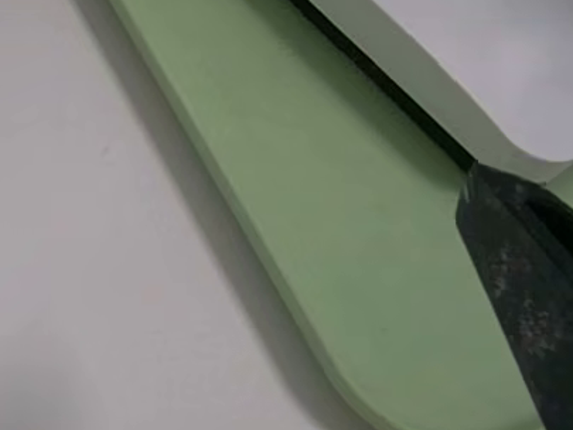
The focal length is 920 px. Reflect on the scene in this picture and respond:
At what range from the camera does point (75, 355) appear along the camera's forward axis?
0.23 metres

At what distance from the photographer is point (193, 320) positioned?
0.24 meters

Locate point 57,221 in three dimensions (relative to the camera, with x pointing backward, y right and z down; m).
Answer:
(-0.244, -0.062, 0.002)

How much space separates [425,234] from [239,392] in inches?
2.77

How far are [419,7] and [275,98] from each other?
4.6 cm

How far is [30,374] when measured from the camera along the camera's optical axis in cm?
22.0

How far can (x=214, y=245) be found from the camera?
9.92 inches

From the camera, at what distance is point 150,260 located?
0.803 feet

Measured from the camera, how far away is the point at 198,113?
26.9cm

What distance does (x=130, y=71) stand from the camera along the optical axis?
0.907ft

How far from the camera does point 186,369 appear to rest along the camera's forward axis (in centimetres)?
23.1

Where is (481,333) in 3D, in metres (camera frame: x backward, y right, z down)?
(-0.254, 0.048, 0.030)

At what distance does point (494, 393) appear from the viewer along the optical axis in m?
0.25

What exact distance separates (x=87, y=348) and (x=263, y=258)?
52 millimetres

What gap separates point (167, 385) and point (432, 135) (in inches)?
4.33

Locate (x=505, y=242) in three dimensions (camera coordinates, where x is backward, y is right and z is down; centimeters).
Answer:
(-12.0, 2.5, 0.3)
